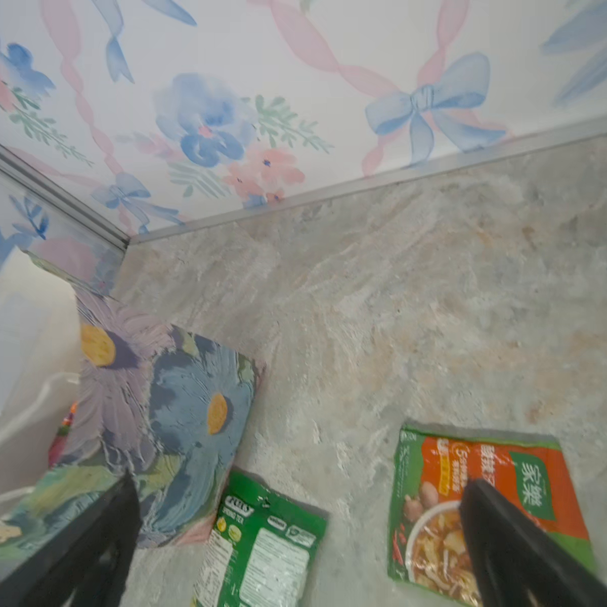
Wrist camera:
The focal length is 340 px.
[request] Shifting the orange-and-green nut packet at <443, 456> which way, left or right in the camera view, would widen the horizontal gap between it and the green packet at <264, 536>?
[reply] Right
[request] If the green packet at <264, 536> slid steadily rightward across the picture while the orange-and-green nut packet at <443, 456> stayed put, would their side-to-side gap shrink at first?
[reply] Yes
